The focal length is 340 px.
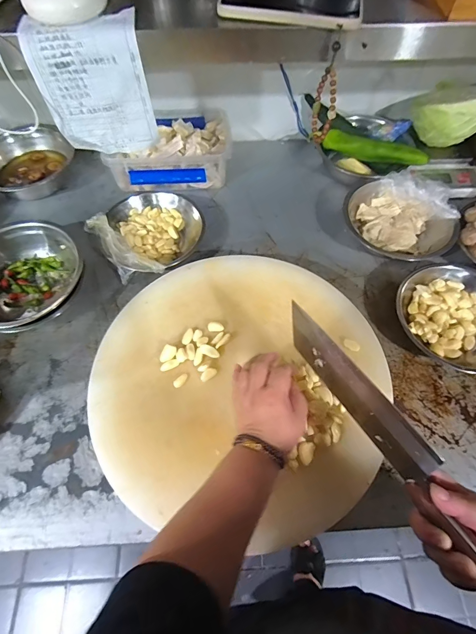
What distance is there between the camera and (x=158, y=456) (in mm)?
437

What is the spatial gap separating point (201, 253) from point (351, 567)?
1084 mm

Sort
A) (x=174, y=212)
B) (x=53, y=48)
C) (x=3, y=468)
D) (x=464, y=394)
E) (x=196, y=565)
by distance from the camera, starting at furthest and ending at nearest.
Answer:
(x=174, y=212) → (x=464, y=394) → (x=3, y=468) → (x=53, y=48) → (x=196, y=565)

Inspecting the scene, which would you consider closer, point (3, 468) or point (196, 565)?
point (196, 565)

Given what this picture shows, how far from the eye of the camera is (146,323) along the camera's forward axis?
52.0cm

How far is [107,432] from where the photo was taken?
0.442m

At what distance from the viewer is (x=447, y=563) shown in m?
0.292

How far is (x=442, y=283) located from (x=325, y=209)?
26.8 centimetres

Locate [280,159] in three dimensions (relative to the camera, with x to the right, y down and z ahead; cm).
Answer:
(9.7, -36.2, 77.4)

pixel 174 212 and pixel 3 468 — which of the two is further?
pixel 174 212

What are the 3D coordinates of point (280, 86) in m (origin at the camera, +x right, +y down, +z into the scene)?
(0.089, -0.479, 0.698)

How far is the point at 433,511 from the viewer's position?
0.306m

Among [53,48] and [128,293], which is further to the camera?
[128,293]

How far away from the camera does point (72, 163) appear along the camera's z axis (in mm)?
739

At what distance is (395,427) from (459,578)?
0.133 meters

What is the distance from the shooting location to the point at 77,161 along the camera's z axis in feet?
2.457

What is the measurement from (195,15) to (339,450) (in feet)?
2.005

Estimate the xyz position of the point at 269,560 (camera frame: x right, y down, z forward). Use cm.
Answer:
(9.7, 76.3, 105.3)

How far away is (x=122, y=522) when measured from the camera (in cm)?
44.2

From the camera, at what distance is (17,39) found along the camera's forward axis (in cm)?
38.6

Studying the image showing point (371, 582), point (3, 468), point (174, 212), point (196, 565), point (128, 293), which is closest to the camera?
point (196, 565)

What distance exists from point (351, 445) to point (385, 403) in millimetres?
156

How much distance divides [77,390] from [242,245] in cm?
38.4
